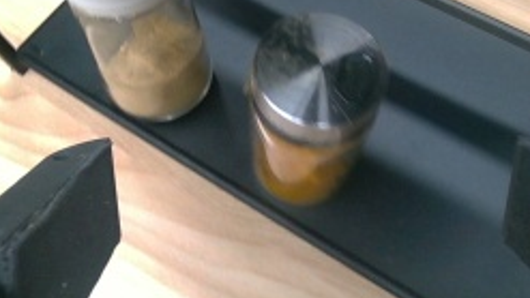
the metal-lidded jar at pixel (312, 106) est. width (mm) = 53
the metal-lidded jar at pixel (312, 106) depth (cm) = 18.7
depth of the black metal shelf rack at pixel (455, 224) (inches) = 11.1
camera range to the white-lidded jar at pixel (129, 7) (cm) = 21.0
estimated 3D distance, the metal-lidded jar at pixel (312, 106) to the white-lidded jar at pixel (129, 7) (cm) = 9.5
